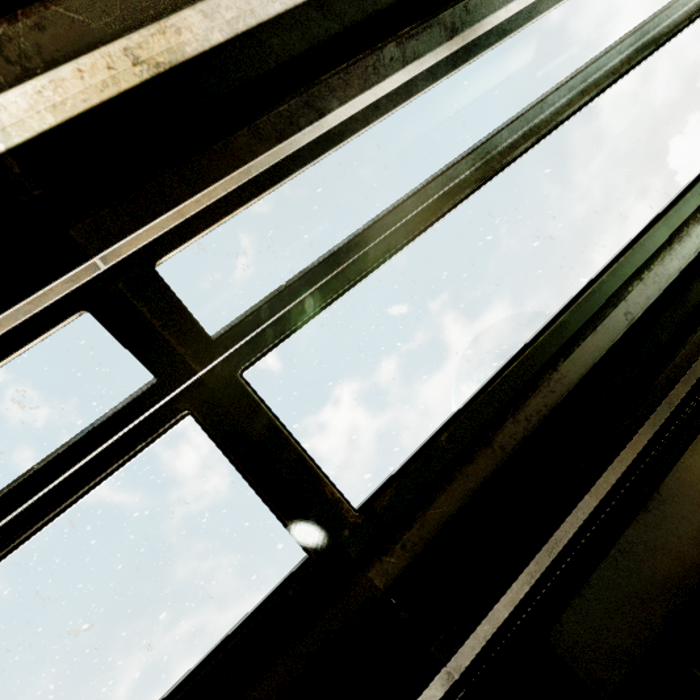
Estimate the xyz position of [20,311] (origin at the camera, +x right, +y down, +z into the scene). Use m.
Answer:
(-0.78, -0.09, 1.03)

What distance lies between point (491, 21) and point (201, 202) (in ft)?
3.97

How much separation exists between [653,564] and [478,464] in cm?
62

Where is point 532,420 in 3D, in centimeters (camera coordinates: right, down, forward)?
(66, 26, 150)

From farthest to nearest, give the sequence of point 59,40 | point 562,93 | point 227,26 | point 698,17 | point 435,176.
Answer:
point 698,17, point 562,93, point 435,176, point 227,26, point 59,40

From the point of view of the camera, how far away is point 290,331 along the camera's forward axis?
143 centimetres

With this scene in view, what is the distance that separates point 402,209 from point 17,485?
1.46 meters

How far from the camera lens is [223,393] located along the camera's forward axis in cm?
136

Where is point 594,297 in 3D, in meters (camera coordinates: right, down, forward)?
(0.98, -0.21, 1.64)

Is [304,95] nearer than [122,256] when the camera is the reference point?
No

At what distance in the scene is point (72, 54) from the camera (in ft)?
2.96

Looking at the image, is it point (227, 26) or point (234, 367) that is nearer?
point (227, 26)

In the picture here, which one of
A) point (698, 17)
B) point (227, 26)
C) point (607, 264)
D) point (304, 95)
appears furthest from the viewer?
point (698, 17)

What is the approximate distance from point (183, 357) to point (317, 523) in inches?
25.9

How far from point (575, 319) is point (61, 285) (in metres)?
1.68

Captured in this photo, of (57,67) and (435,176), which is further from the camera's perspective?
(435,176)

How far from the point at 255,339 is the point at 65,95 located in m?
0.76

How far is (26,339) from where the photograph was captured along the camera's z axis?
1.06 meters

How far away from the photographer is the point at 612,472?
1.50m

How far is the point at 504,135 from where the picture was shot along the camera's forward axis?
1706 mm

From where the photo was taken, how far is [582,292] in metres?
1.64

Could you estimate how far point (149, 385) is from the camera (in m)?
1.29

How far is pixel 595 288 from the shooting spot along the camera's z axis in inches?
65.1
